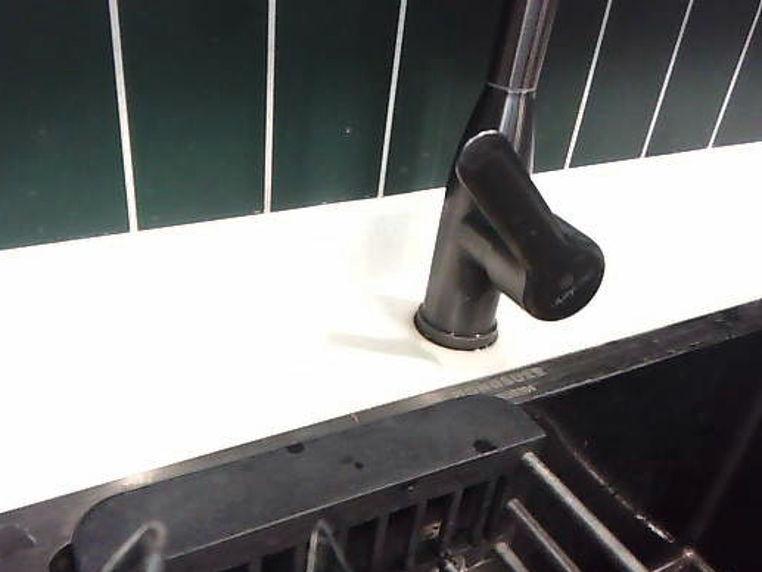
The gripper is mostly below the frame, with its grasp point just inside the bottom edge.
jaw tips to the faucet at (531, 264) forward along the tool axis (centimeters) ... 19.3
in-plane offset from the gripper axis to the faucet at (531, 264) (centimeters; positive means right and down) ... 10.6, 5.3
